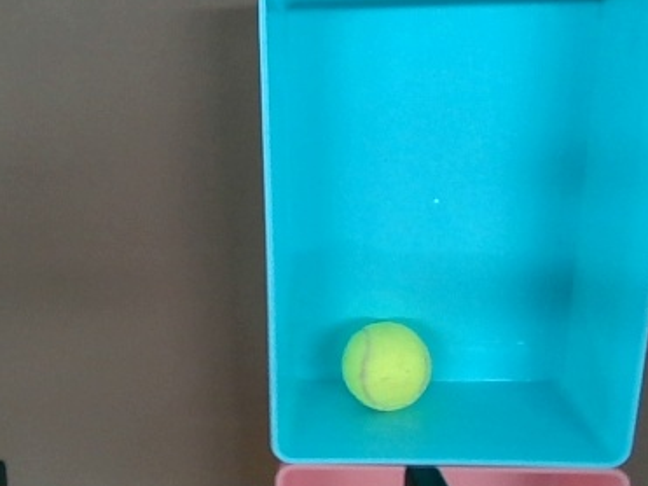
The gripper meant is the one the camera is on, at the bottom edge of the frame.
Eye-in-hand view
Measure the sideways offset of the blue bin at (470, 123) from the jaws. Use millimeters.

Best guess: 169 millimetres to the right.

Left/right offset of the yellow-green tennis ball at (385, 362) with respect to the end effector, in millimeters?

Estimate: 107 millimetres to the right.

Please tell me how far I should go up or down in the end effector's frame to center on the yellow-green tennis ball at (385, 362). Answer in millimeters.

It's 70 millimetres down.

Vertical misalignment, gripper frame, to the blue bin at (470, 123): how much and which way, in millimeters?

Estimate: 102 millimetres up.

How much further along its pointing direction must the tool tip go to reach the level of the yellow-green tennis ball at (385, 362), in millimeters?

319 millimetres more.

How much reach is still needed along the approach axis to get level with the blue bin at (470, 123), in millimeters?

335 millimetres ahead.

